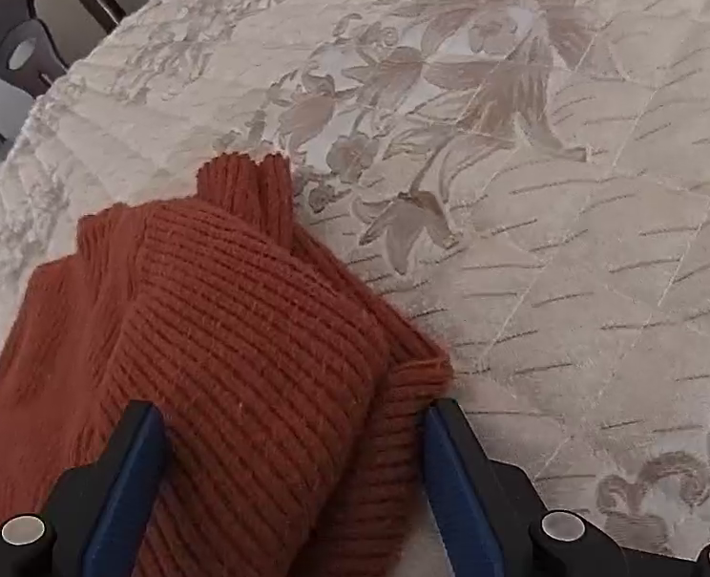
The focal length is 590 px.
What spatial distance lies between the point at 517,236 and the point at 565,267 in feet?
0.06

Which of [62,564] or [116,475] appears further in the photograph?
[116,475]

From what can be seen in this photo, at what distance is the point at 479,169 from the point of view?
169 mm

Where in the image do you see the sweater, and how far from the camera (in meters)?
(213, 388), 0.127 meters

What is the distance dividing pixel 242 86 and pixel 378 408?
0.23 meters

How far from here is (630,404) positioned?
110 millimetres

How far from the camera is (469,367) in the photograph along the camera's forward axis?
0.14 metres

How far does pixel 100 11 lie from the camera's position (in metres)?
0.79

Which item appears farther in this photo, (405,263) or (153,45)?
(153,45)

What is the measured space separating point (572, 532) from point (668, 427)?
0.128ft

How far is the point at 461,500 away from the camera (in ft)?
0.31

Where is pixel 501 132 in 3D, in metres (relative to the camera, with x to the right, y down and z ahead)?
(0.045, -0.047, 0.171)

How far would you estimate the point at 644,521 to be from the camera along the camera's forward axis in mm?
96

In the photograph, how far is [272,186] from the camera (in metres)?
0.19

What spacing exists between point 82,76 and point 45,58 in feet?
1.19

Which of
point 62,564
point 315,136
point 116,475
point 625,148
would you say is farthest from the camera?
point 315,136

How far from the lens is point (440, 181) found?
17.7 cm

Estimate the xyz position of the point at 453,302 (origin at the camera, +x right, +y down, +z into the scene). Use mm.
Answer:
(26, 4, 151)
